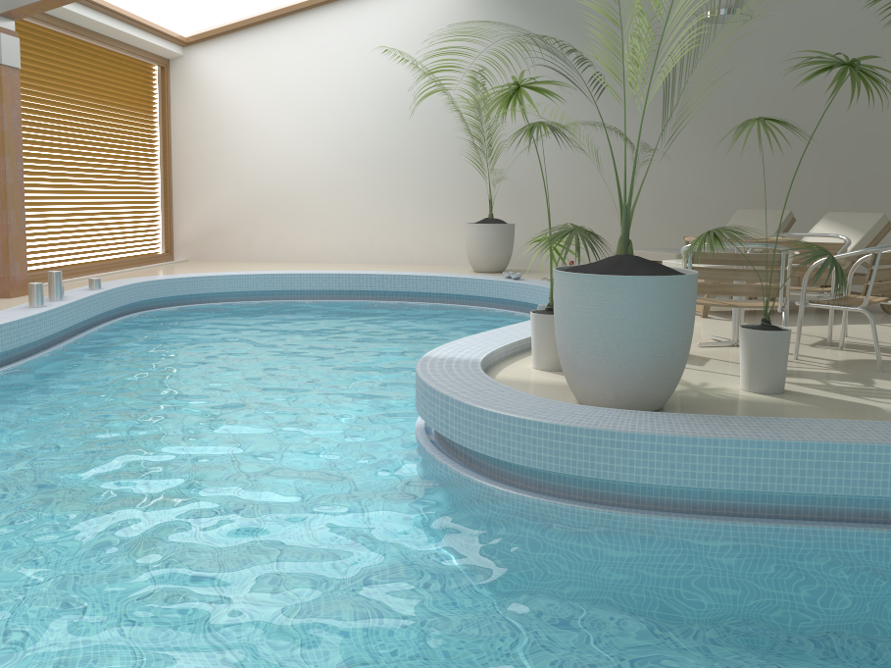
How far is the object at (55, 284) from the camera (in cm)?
749.1
